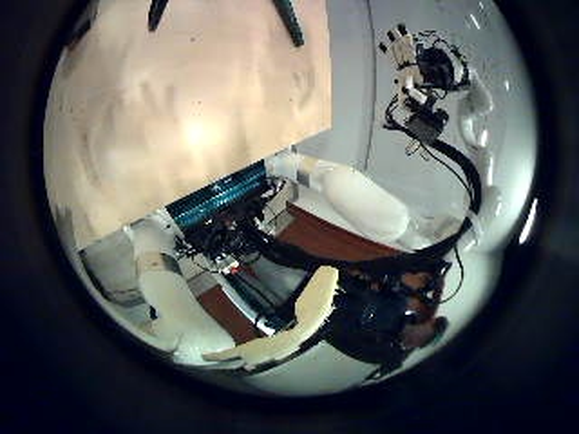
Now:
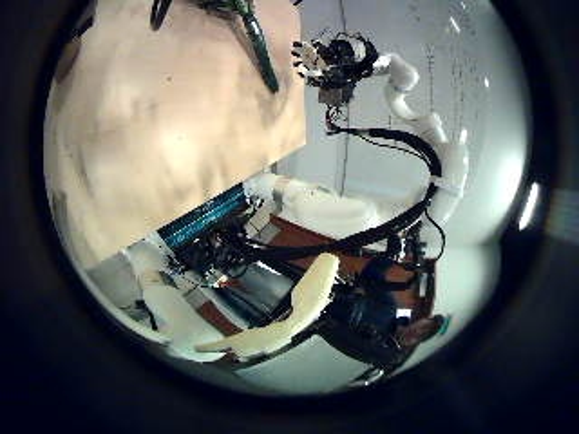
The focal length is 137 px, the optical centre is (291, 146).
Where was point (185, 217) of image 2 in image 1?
[198, 195]
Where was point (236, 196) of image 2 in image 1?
[255, 176]
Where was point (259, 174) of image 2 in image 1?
[283, 152]
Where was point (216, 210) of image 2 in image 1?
[233, 190]
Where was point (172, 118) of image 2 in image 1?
[191, 78]
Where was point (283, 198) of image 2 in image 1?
[309, 180]
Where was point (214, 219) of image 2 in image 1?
[230, 200]
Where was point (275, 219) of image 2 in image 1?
[292, 208]
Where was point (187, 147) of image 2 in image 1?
[205, 112]
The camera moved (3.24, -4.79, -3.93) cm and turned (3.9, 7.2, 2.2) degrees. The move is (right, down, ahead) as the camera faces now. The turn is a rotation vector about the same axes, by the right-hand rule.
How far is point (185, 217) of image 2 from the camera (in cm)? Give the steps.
Same point in image 1: (198, 195)
Lens distortion: too large to triangulate
Depth by eye ~ 30.4 cm
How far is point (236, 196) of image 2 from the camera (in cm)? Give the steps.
Same point in image 1: (255, 176)
Lens distortion: small
Without the rotation = (255, 176) rotated by (-3.9, -7.2, -2.2) degrees = (236, 189)
Shift in y = 189 - 196 = -7 px, too small to triangulate
Depth by eye ~ 45.4 cm
